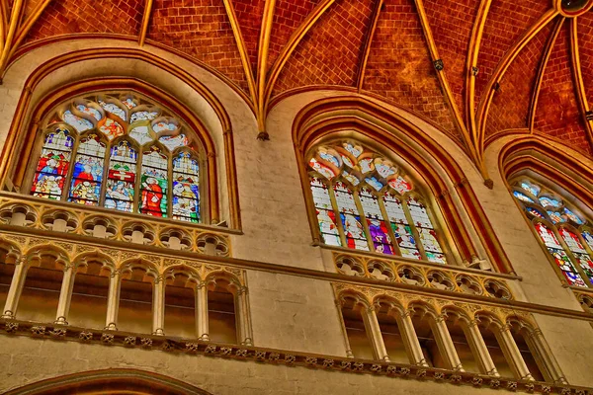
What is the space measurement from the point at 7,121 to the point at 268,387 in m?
6.14

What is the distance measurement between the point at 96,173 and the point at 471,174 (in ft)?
23.5

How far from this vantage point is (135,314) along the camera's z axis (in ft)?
29.9

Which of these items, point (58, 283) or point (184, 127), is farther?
point (184, 127)

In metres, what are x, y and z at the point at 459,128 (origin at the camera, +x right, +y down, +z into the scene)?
(3.46, -1.46, 15.17)

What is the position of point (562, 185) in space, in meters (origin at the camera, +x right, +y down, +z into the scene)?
(6.07, -0.28, 16.27)

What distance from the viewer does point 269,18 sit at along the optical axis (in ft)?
47.4

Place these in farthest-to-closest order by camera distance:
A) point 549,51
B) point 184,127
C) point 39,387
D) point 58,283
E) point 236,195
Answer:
point 549,51 > point 184,127 > point 236,195 > point 58,283 > point 39,387

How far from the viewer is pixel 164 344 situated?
26.3 feet

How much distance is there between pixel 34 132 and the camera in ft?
38.8

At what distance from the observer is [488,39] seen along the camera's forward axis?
52.5 feet

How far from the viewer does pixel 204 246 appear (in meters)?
10.3

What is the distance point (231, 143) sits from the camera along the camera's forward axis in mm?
12461

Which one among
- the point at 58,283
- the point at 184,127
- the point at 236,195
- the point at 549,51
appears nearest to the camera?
the point at 58,283

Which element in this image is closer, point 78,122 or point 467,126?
point 78,122

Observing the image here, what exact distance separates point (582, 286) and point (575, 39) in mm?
6900

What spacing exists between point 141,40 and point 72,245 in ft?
20.4

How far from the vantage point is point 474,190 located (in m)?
13.6

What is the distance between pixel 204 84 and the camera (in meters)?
13.8

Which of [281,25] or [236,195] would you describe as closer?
[236,195]

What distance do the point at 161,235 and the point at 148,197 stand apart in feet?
5.07

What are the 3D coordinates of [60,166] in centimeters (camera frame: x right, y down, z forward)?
(-383, -51, 1160)

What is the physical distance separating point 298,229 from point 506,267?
3655mm
